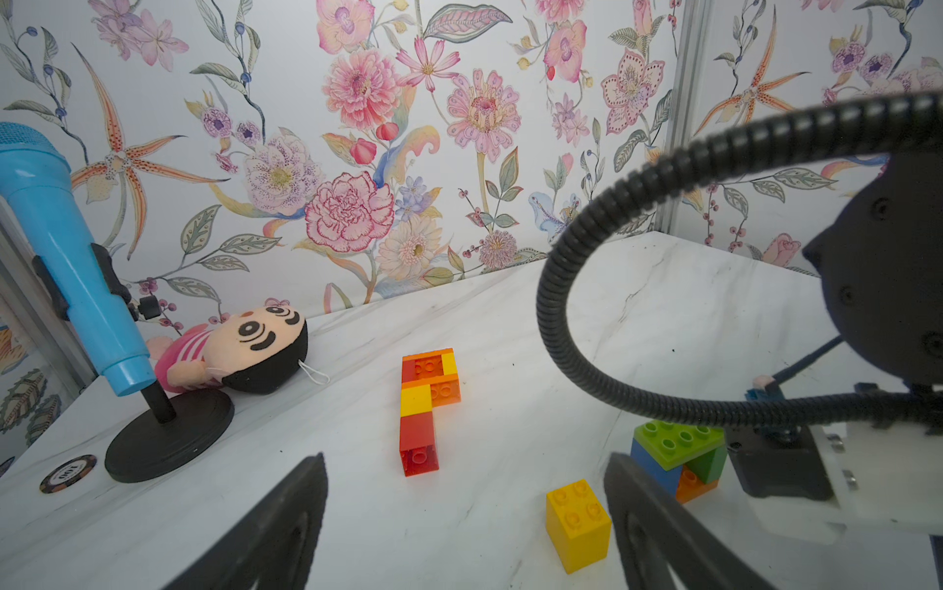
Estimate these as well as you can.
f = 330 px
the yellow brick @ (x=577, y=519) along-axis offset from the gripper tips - 6.9 cm
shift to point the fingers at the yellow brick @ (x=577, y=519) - Right by 7.4 cm; down by 14.1 cm
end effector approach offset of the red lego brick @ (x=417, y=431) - 15.6 cm
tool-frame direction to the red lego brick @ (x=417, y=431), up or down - Down
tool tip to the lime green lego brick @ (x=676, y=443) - 21.3 cm
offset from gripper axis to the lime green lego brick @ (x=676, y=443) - Right by 15.0 cm; down by 11.3 cm
